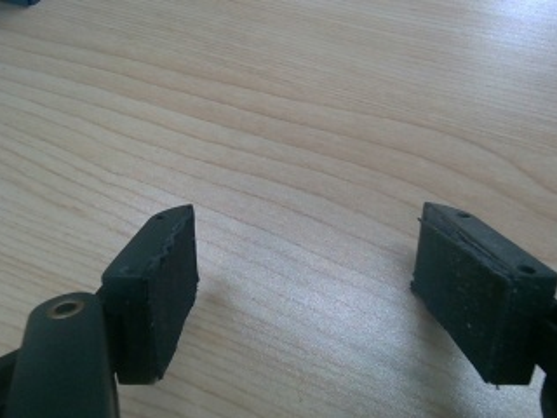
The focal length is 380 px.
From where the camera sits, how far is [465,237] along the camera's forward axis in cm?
7.6

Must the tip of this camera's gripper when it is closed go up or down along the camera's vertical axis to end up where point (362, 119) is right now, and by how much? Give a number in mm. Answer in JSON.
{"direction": "up", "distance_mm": 40}

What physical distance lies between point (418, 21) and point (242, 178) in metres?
0.110

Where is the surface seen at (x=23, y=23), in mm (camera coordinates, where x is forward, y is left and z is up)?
(203, 139, 101)

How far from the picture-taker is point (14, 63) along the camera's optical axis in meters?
0.184

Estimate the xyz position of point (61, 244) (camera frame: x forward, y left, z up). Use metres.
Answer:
(0.125, 0.073, -0.012)

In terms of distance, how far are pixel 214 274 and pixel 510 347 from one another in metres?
0.077

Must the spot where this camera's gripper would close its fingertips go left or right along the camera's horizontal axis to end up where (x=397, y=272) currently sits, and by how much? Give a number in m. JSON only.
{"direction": "right", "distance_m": 0.027}

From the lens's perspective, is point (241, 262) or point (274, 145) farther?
point (274, 145)

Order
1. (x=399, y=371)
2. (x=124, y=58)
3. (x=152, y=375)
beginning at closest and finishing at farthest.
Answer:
(x=152, y=375), (x=399, y=371), (x=124, y=58)

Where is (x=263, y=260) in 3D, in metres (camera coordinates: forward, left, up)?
(0.115, 0.005, -0.016)

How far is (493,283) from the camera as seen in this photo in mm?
66

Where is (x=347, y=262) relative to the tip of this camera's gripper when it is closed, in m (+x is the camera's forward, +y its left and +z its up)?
(0.000, -0.013, -0.009)

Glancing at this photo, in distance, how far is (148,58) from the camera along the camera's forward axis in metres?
0.174

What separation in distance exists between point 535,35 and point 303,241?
13.3 cm

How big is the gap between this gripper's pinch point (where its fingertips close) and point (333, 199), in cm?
1.8

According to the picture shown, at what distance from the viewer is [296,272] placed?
11.2cm

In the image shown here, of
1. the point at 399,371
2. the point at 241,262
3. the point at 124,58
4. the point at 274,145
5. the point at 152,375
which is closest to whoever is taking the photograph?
the point at 152,375

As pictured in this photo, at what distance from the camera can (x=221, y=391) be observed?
9.7 centimetres

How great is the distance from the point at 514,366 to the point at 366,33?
146mm

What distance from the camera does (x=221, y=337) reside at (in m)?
0.105

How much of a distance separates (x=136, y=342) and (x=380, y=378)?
0.061m

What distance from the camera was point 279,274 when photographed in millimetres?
113

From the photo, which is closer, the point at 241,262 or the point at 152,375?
the point at 152,375

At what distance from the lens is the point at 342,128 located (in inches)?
5.51

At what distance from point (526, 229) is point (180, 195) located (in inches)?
4.33
